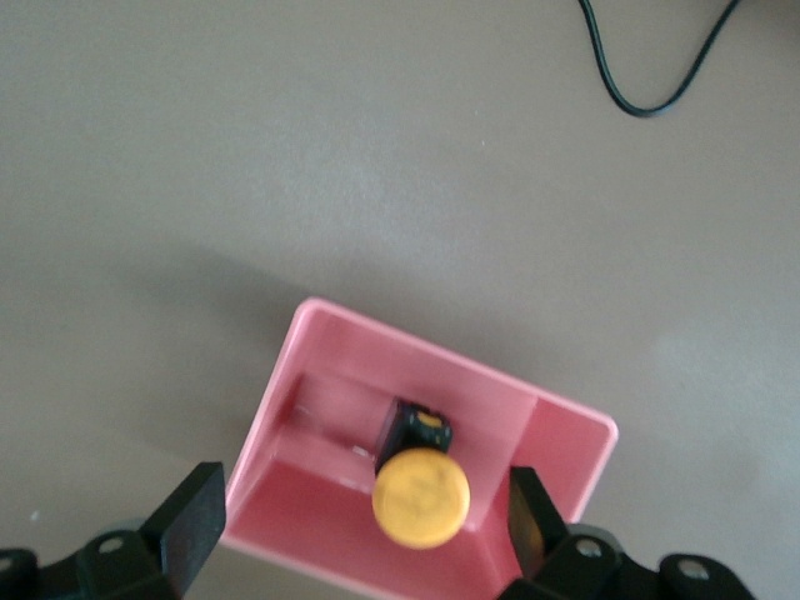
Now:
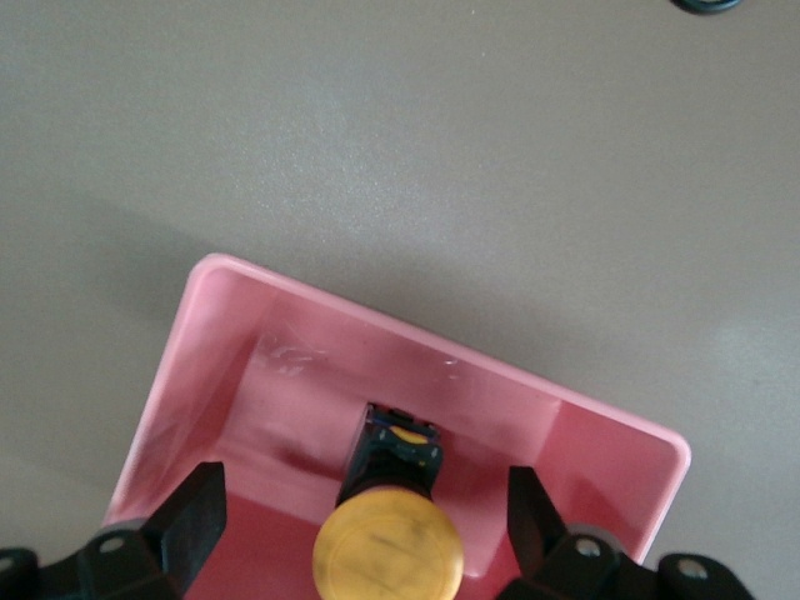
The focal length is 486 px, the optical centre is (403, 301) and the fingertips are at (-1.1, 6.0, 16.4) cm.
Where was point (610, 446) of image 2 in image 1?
[569, 429]
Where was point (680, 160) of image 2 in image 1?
[627, 220]
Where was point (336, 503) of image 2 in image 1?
[377, 466]
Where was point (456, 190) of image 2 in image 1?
[462, 241]
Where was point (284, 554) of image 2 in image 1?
[332, 507]
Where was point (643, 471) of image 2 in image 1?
[588, 446]
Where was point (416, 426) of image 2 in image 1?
[433, 414]
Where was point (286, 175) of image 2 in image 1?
[337, 229]
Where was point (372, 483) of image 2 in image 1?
[408, 448]
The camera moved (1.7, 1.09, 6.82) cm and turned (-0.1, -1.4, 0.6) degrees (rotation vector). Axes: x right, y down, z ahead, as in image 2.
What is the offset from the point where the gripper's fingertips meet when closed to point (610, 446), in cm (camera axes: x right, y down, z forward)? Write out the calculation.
In image 1: (569, 429)
Lens distortion: small
With the camera's turn undone = (569, 429) rotated by (0.1, 1.4, -0.6) degrees = (584, 427)
Shift in x = 584 - 610 = -26 px
Pixels from centre = 584 - 403 = 181 px
Depth = (focal length * move right - pixels from centre * move ahead) / shift = (486 * 1.7 - 181 * 6.82) / (-26) = (826.2 - 1234.42) / (-26) = -408.22 / (-26) = 15.7 cm
Right of the camera = (x - centre x) * depth / focal length = (610 - 403) * 15.7 / 486 = 6.7 cm
Down from the camera = (y - centre y) * depth / focal length = (446 - 301) * 15.7 / 486 = 4.7 cm
From the fingertips = (right, down, depth) - fingertips = (6.7, 4.7, 15.7) - (-1.1, 6.0, 16.4) = (7.8, -1.3, -0.7) cm
Between the fingers? no
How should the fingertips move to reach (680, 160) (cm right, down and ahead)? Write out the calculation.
In image 1: (627, 220)
Lens distortion: small
With the camera's turn undone = (627, 220) rotated by (0.1, 1.4, -0.6) degrees = (641, 216)
Shift in y = 216 - 160 = 56 px
Pixels from centre = 216 - 301 = -85 px
Depth = (focal length * move down - pixels from centre * move ahead) / shift = (486 * 1.09 - (-85) * 6.82) / 56 = (529.74 - (-579.7)) / 56 = 1109.44 / 56 = 19.8 cm
Right of the camera: about 11.5 cm
Down from the camera: about -5.8 cm
From the fingertips = (right, down, depth) - fingertips = (11.5, -5.8, 19.8) - (-1.1, 6.0, 16.4) = (12.6, -11.8, 3.4) cm
Between the fingers? no
